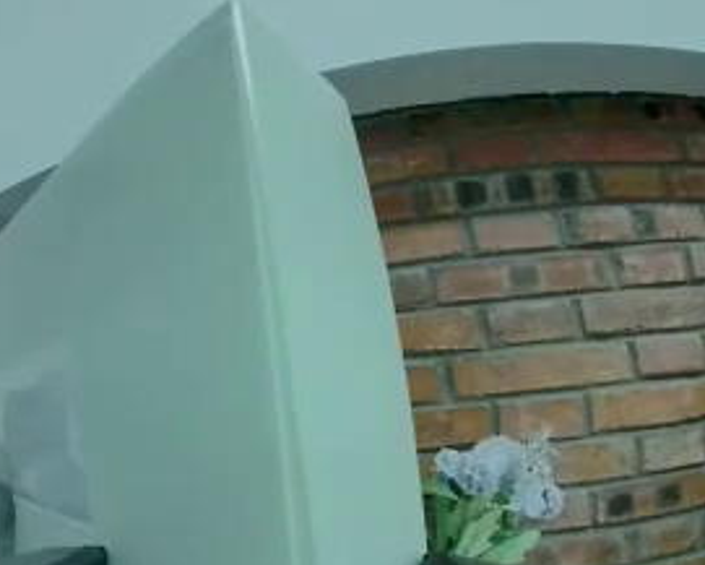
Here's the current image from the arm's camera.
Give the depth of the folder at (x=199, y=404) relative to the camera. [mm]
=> Around 62 mm.
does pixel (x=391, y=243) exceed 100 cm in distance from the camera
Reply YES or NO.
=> NO
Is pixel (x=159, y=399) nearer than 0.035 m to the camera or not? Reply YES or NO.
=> NO
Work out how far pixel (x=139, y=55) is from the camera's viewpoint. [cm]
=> Looks like 46.3 cm.
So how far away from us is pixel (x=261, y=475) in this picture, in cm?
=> It's roughly 5.5 cm from the lens.
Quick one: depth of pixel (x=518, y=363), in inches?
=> Somewhere near 18.6 in.
